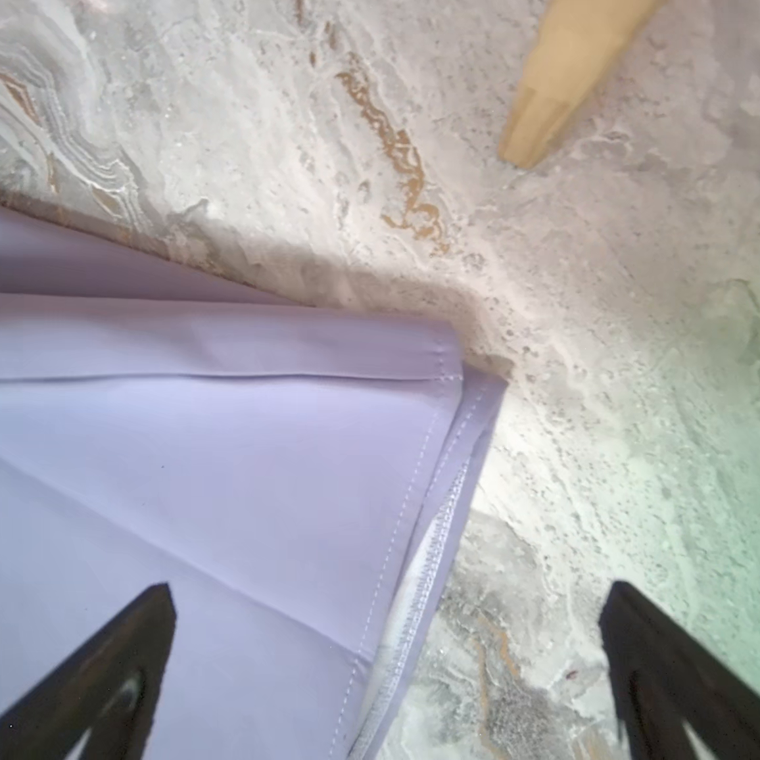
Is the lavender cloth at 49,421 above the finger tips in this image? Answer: Yes.
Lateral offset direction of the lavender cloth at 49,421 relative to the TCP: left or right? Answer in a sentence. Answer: Horizontally, the lavender cloth at 49,421 is offset from the gripper to the left.
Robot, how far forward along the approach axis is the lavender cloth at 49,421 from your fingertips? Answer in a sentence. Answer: Along the gripper's pointing direction, the lavender cloth at 49,421 lies ahead of the fingertips by 0.089 m.
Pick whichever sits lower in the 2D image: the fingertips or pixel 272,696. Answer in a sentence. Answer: Pixel 272,696 is lower in the 2D image.
